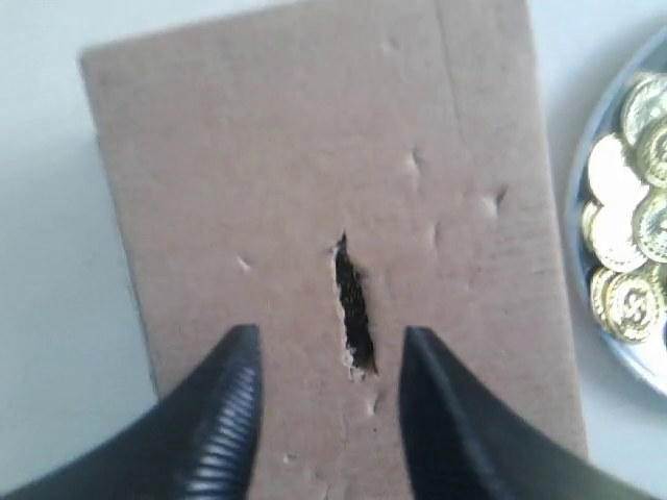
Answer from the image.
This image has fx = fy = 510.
(1) How far is the surface at (x=218, y=410) away from the surface at (x=374, y=20) in millimeters? Answer in a sentence.
Solution: Measured in 3D, the distance from the surface at (x=218, y=410) to the surface at (x=374, y=20) is 117 mm.
(2) Checking: how far is the surface at (x=183, y=159) from the surface at (x=277, y=242) in millimeters? Answer in a sentence.
Solution: Between the surface at (x=183, y=159) and the surface at (x=277, y=242), the distance is 39 mm.
(3) hey which is further back, the surface at (x=218, y=410) or the surface at (x=191, y=247)
Answer in a sentence.
Solution: Checking the surface at (x=218, y=410) against the surface at (x=191, y=247), the farther from the camera turns out to be the surface at (x=191, y=247).
(4) am i right that the surface at (x=277, y=242) is further from camera than the surface at (x=426, y=397)
Solution: yes
